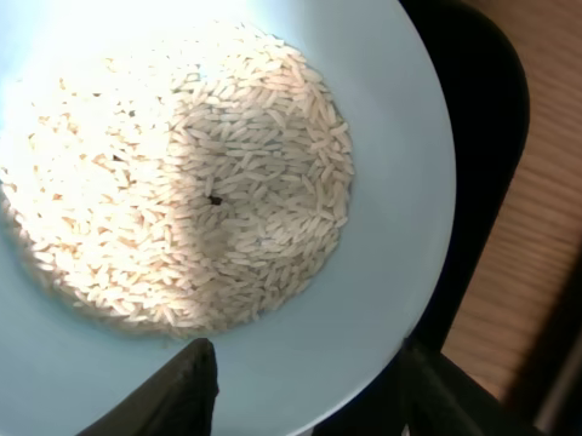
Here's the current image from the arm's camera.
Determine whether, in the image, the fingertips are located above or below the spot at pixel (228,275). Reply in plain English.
In the image, the fingertips are below the spot at pixel (228,275).

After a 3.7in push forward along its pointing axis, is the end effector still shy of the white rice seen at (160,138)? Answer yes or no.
No.

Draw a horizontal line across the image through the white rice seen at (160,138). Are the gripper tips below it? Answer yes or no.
Yes.

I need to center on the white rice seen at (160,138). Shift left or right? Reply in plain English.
To center on the white rice seen at (160,138), the arm must translate left.

